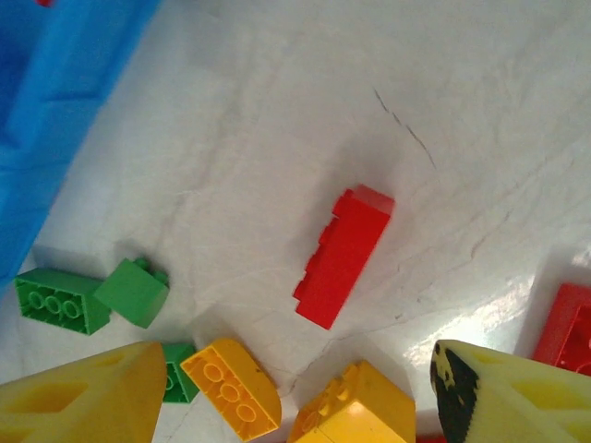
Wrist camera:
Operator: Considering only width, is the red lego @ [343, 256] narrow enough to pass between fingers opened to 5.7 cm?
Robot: Yes.
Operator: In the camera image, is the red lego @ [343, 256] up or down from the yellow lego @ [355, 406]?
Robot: Up.
